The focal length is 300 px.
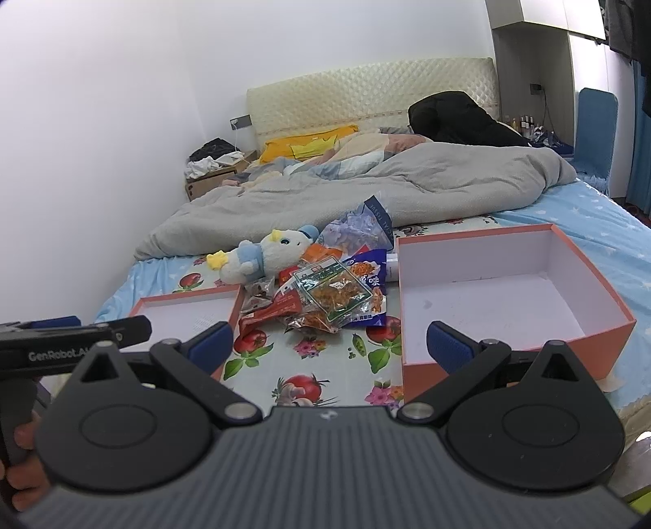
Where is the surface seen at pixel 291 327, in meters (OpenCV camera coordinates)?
(-0.076, 0.147, 0.567)

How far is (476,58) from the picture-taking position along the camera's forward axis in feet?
5.29

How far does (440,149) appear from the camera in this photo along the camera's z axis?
0.99m

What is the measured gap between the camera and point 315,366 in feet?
1.56

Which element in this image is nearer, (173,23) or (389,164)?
(389,164)

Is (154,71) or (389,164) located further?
(154,71)

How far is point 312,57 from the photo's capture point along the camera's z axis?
1827mm

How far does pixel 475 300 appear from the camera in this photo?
0.53 metres

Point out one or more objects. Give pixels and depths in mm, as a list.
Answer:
- shallow orange lid (191, 309): 667 mm
- deep orange box (500, 297): 512 mm

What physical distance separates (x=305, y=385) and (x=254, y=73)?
2195 mm

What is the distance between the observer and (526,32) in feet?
4.20

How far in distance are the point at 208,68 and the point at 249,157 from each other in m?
0.84

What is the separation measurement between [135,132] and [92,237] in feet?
2.31

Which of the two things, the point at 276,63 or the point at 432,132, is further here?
the point at 276,63

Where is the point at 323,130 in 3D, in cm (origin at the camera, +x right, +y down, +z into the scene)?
(-5.7, -84.4, 198.4)

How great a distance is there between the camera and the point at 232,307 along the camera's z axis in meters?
0.61

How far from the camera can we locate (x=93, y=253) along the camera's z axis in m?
1.09

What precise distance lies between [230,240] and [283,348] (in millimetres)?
446
